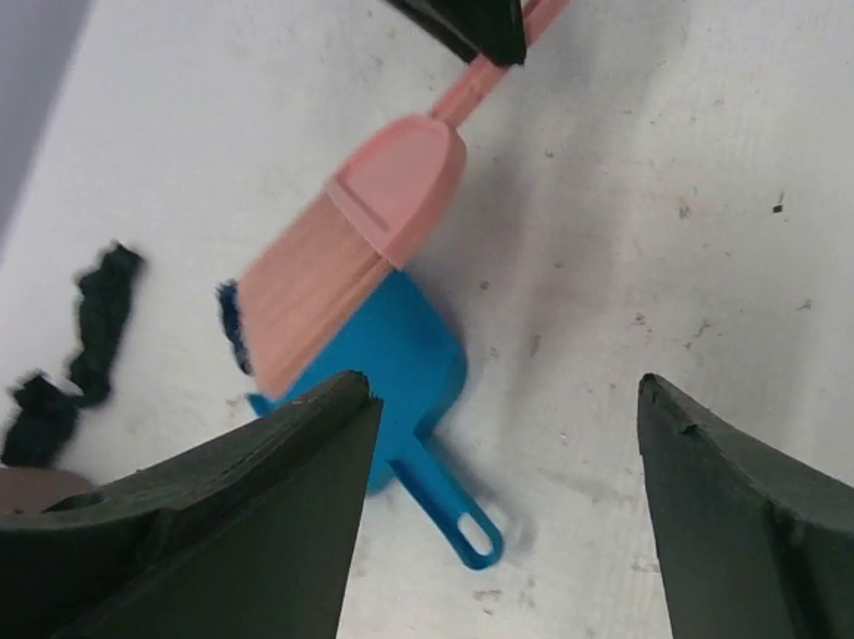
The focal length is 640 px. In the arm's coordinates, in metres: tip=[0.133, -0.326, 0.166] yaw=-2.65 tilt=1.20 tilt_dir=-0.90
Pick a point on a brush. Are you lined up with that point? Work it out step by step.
Brush: pixel (354, 237)
Spot straight below the gripper: (660, 438)
Offset right in the picture ≈ -0.081 m
Offset up in the picture ≈ 0.065 m
Picture right, in the arm's axes = (cos(yaw), sin(yaw)) = (cos(-2.65), sin(-2.65)) = (-0.882, -0.472)
Picture up, in the arm's axes = (-sin(yaw), cos(yaw)) = (0.472, -0.882)
Move = offset right × picture right + offset up × picture up = -0.081 × (-0.882, -0.472) + 0.065 × (0.472, -0.882) = (0.102, -0.019) m
Target = tip + move = (0.133, -0.326) + (0.102, -0.019) = (0.235, -0.345) m
Length of the move = √(0.102² + (-0.019)²) = 0.104 m
Lined up (within 0.02 m)? 0.104 ≥ 0.02, so no
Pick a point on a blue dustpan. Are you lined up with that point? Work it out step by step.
Blue dustpan: pixel (394, 345)
Spot straight below the gripper: (660, 438)
Offset right in the picture ≈ -0.137 m
Offset up in the picture ≈ 0.052 m
Picture right, in the arm's axes = (cos(yaw), sin(yaw)) = (cos(-2.65), sin(-2.65)) = (-0.882, -0.472)
Picture up, in the arm's axes = (-sin(yaw), cos(yaw)) = (0.472, -0.882)
Move = offset right × picture right + offset up × picture up = -0.137 × (-0.882, -0.472) + 0.052 × (0.472, -0.882) = (0.145, 0.019) m
Target = tip + move = (0.133, -0.326) + (0.145, 0.019) = (0.278, -0.307) m
Length of the move = √(0.145² + 0.019²) = 0.146 m
Lined up (within 0.02 m)? 0.146 ≥ 0.02, so no
